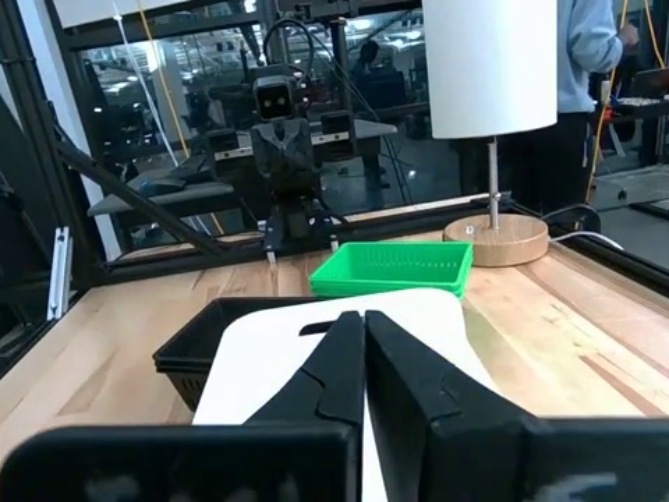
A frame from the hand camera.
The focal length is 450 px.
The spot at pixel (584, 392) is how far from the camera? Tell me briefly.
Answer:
36.3 cm.
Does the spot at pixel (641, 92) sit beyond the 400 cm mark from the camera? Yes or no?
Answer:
No
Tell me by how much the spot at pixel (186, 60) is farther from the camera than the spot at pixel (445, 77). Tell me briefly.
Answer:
About 292.0 cm.
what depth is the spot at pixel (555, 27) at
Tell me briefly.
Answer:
Somewhere near 53.7 cm.
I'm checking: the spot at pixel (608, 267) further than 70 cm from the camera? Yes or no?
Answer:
No
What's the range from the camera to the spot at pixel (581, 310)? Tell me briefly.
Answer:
Its depth is about 47.9 cm.
